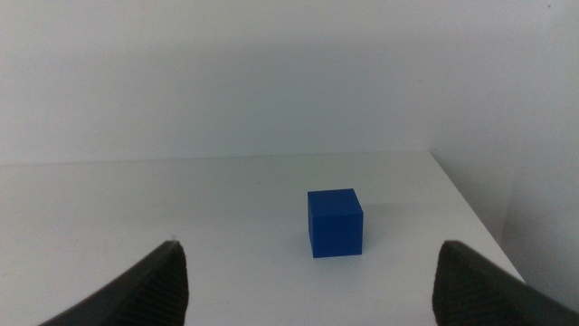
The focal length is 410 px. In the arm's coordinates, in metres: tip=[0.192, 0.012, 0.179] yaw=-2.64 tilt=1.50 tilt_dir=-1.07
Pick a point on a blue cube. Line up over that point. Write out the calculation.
Blue cube: at (335, 222)
Where the gripper would land: below the picture
Gap right in the picture ~ 0.035 m
Gap up in the picture ~ 0.239 m
Picture right, in the arm's axes = (cos(yaw), sin(yaw)) = (cos(-2.64), sin(-2.64)) = (-0.877, -0.481)
Picture up, in the arm's axes = (-sin(yaw), cos(yaw)) = (0.481, -0.877)
Move = gap right * picture right + gap up * picture up = 0.035 * (-0.877, -0.481) + 0.239 * (0.481, -0.877) = (0.084, -0.226) m
Target = tip + move = (0.192, 0.012) + (0.084, -0.226) = (0.276, -0.214) m
Length of the move = sqrt(0.084**2 + (-0.226)**2) = 0.241 m
Lined up before moving (within 0.02 m)? 0.241 >= 0.02, so no
